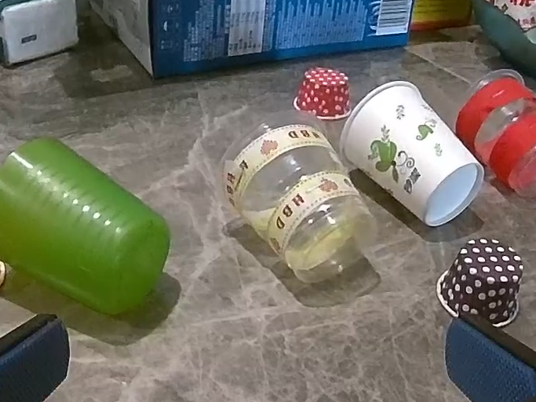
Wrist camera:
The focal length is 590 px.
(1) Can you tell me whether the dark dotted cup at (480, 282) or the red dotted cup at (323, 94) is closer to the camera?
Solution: the dark dotted cup
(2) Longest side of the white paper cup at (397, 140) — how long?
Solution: about 3.8 inches
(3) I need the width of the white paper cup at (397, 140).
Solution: about 2.3 inches
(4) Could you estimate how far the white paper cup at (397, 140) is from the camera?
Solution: about 14.1 inches
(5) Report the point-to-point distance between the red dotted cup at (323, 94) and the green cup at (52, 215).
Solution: about 10.8 inches
